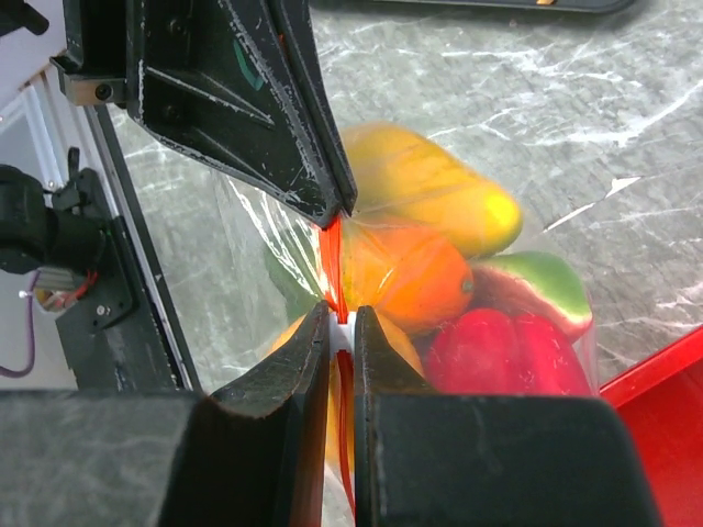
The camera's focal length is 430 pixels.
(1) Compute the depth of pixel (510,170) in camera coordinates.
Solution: 366 mm
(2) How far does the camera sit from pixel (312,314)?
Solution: 132 mm
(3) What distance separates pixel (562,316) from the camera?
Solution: 193 mm
